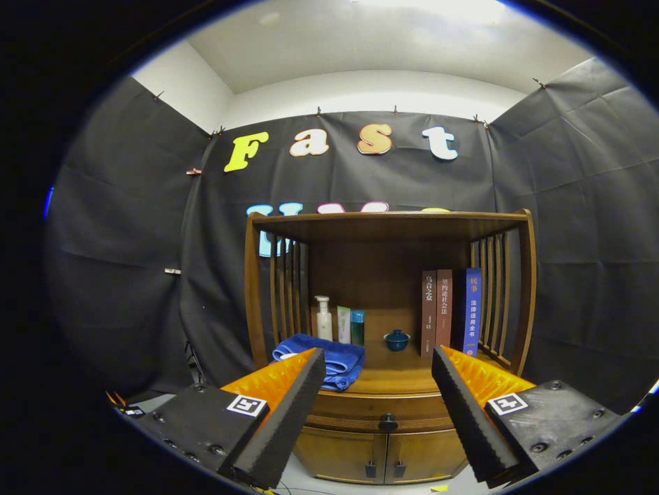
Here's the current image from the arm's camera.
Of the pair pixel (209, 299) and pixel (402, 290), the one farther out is pixel (209, 299).
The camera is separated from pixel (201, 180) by 129 centimetres.
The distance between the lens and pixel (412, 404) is 31 centimetres.
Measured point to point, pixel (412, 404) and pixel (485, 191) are 125 centimetres apart.
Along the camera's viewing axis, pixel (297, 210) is 121 centimetres out.
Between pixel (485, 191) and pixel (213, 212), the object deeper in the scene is pixel (213, 212).
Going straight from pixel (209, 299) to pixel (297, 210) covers 79 centimetres.
